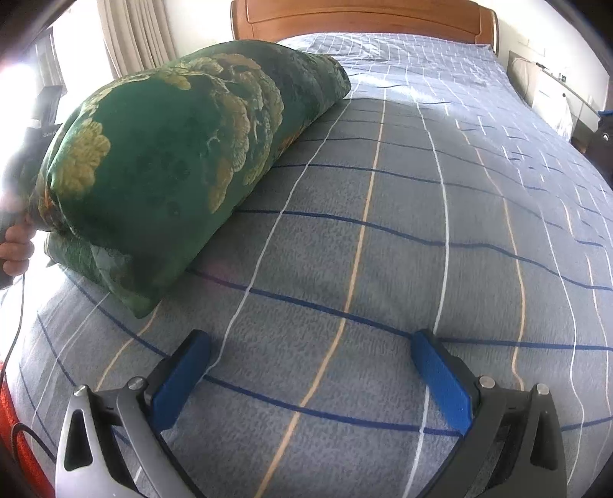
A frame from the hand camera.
* **depth of pixel [259, 355] (cm):** 9.6
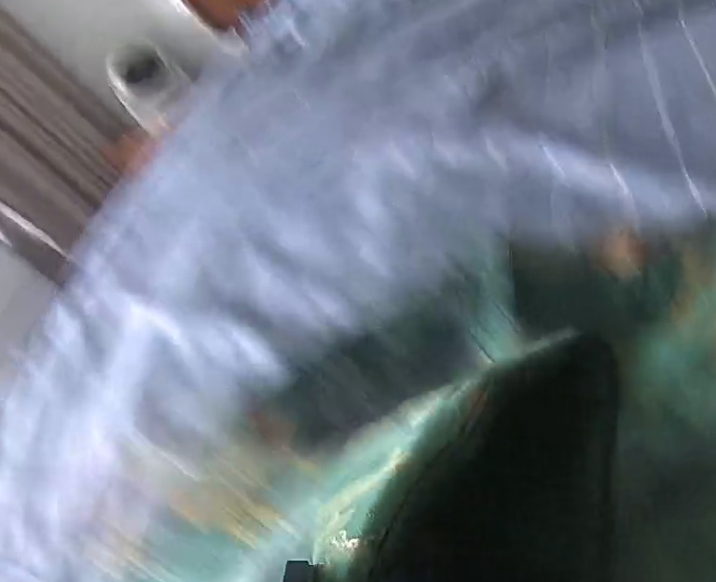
* **depth of pixel [236, 55] (cm):** 142.2
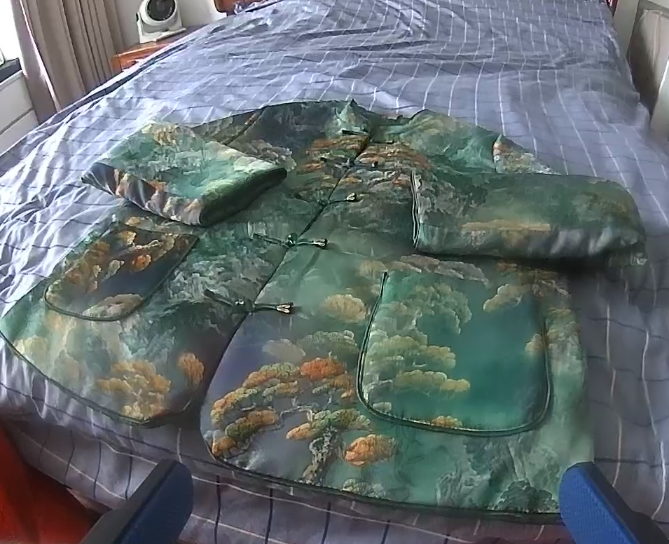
* **depth of pixel [238, 146] (cm):** 63.5
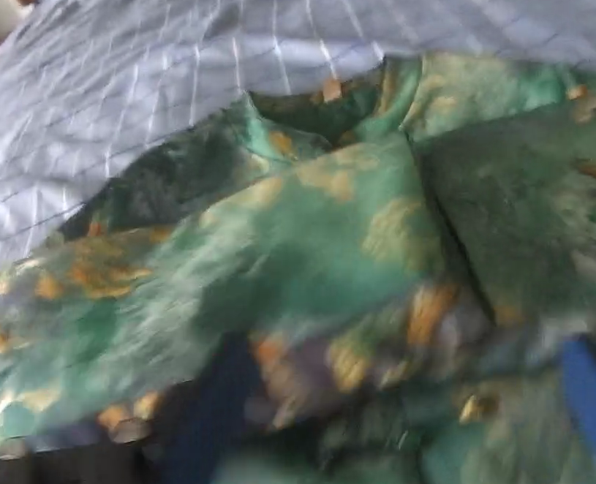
* **depth of pixel [168, 161] (cm):** 35.0
